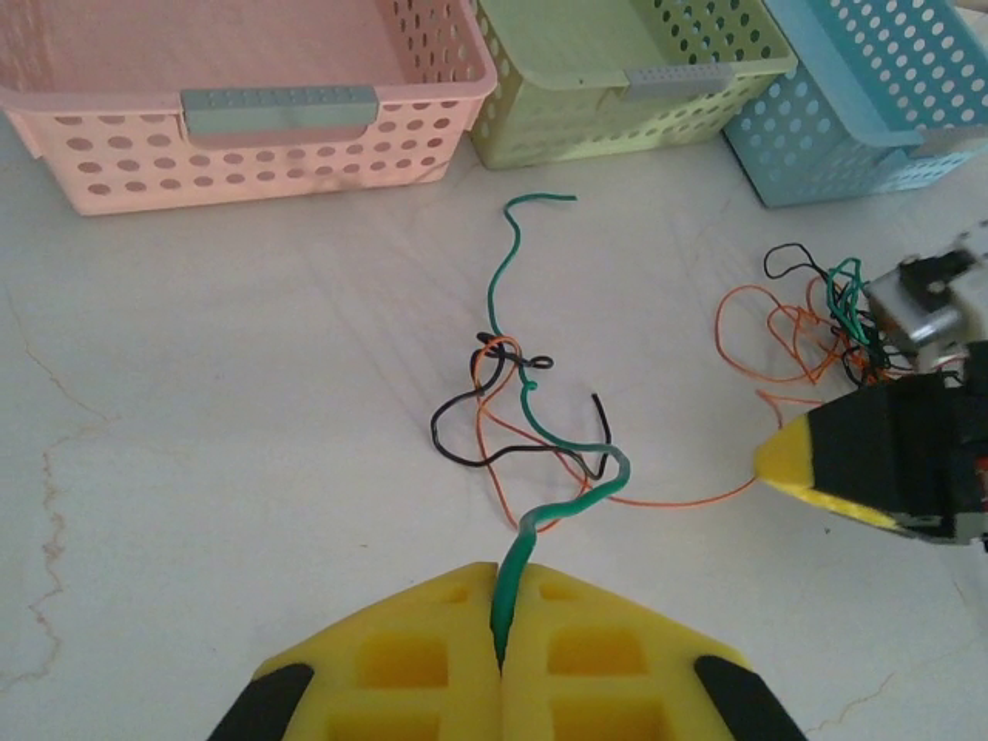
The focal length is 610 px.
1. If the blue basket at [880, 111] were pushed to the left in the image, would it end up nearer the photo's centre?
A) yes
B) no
A
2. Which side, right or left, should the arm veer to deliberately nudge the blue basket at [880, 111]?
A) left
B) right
B
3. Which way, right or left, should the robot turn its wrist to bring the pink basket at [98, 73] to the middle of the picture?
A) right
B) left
B
